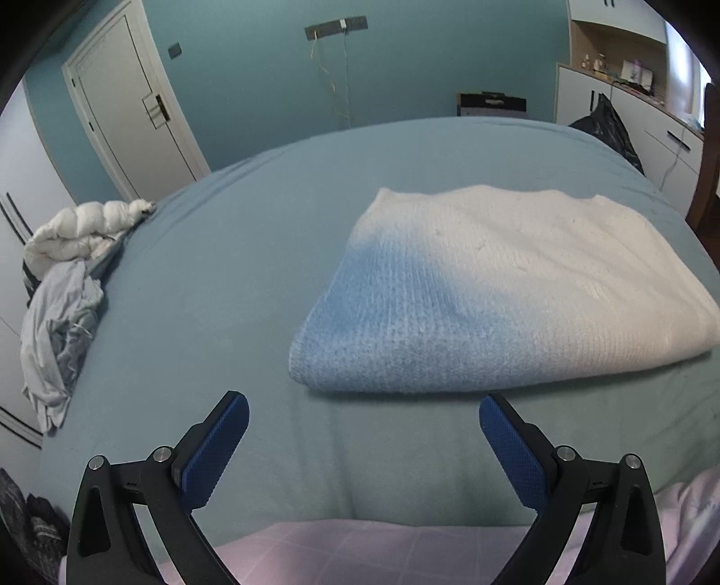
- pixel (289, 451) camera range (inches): 9.2
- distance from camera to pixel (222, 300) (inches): 14.6
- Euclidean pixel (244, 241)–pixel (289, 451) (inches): 14.2
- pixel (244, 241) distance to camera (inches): 17.6
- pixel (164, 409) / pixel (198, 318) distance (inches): 5.7
